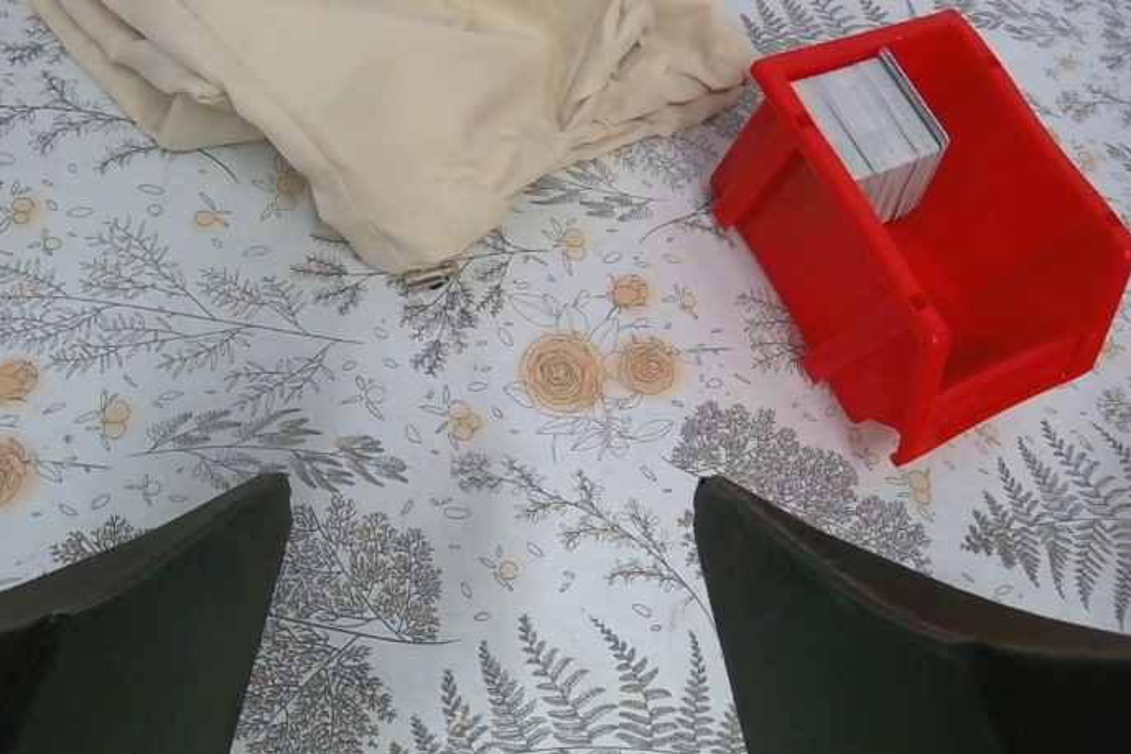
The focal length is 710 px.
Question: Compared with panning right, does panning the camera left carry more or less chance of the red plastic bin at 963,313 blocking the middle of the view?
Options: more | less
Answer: less

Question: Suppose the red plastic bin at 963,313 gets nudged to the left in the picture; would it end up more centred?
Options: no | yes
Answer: yes

